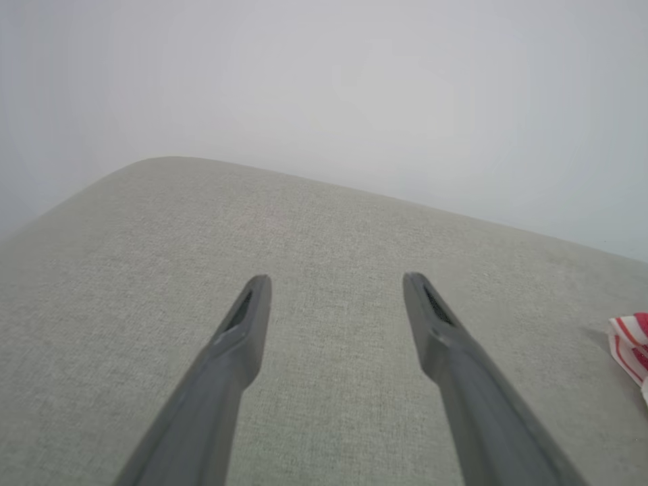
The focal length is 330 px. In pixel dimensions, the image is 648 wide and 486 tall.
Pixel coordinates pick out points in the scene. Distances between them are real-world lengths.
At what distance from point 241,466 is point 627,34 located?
703mm

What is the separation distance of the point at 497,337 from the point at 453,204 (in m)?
0.40

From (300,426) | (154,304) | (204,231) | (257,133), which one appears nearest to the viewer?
(300,426)

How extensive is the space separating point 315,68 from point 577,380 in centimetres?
51.7

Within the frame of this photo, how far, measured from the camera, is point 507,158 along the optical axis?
563 millimetres

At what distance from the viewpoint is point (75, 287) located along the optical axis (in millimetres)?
250

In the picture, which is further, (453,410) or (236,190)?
(236,190)

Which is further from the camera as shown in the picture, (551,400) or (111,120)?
(111,120)

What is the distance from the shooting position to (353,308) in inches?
10.36

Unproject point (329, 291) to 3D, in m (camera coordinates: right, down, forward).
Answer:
(0.004, 0.040, 0.274)

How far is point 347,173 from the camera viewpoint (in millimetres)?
607

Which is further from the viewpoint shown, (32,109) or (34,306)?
(32,109)

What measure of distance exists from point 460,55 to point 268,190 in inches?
14.19

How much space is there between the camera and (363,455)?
185mm

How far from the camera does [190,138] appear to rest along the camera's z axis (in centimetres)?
60.2

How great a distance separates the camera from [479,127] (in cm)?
54.0

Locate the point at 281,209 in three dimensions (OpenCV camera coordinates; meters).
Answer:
(-0.048, -0.039, 0.379)

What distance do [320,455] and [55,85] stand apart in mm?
736

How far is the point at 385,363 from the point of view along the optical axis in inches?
9.01

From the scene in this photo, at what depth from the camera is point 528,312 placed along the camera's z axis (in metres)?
0.29

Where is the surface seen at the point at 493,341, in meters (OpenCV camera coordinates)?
(0.134, 0.078, 0.256)

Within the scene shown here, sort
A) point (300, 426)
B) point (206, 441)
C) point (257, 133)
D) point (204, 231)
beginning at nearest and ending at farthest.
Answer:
point (206, 441) < point (300, 426) < point (204, 231) < point (257, 133)

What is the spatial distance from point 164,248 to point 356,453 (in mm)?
224
